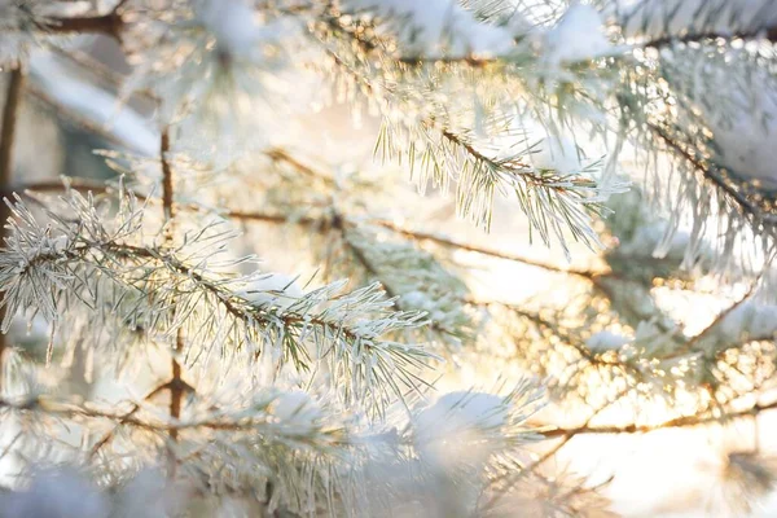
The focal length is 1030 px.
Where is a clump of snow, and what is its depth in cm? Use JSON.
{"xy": [460, 429], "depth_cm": 78.0}
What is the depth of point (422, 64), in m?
0.703
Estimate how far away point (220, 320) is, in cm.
72.5
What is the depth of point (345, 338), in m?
0.718
